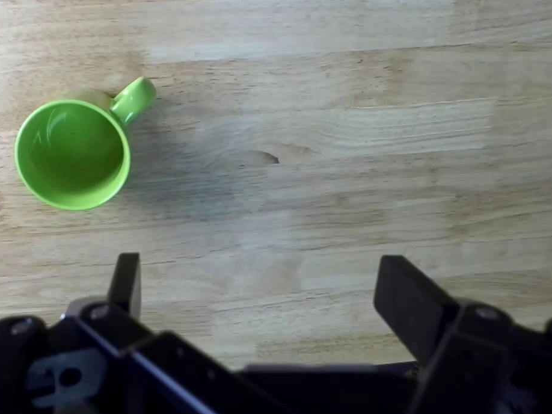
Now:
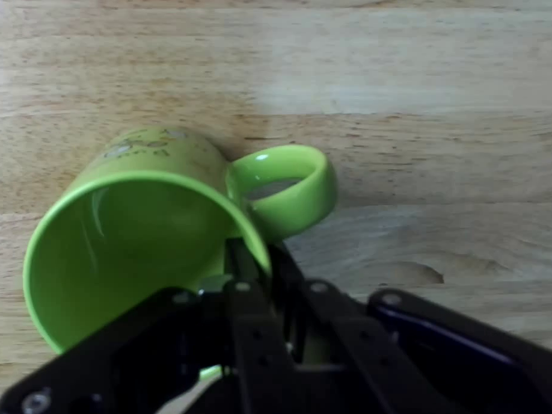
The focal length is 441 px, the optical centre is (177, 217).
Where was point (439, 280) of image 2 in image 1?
[276, 161]
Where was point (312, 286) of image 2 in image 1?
on the gripper
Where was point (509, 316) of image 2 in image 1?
[323, 183]
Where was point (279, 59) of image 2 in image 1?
[160, 30]
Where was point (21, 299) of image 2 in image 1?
[23, 184]
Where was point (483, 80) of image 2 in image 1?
[281, 36]
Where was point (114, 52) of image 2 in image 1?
[66, 31]
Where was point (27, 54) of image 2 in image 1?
[17, 35]
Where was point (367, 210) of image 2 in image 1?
[224, 118]
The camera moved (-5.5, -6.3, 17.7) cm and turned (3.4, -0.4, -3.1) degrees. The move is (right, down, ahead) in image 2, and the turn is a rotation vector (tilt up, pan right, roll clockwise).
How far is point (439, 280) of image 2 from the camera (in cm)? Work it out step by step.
Same point in image 1: (276, 161)
Lens distortion: small
Corrected for the turn = (276, 161) rotated by (-3.4, 0.4, 3.1) degrees = (281, 193)
Shift in x = 281 - 439 = -158 px
Pixels from centre = 281 - 177 = 104 px
Depth = (focal length * move right - pixels from centre * move ahead) / shift = (441 * (-5.5) - 104 * 17.7) / (-158) = (-2425.5 - 1840.8) / (-158) = -4266.3 / (-158) = 27.0 cm
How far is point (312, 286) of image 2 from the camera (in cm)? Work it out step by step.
Same point in image 1: it moves with the camera, so can't triangulate
Depth by eye ~ 12.7 cm
